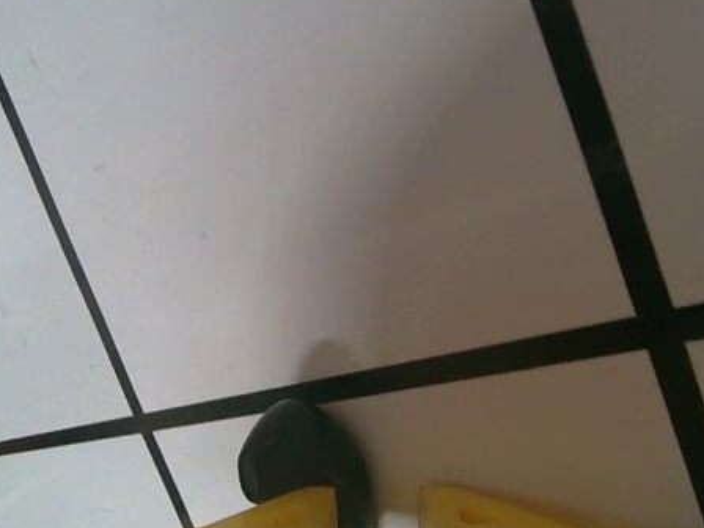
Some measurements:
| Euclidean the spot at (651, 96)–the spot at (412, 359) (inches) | 1.7 |
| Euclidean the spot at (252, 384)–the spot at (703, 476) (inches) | 2.7 |
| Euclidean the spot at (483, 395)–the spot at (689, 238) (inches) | 1.3 |
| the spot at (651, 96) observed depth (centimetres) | 6.1 |
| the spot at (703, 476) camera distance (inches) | 2.7 |
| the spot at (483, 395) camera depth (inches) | 3.2 |
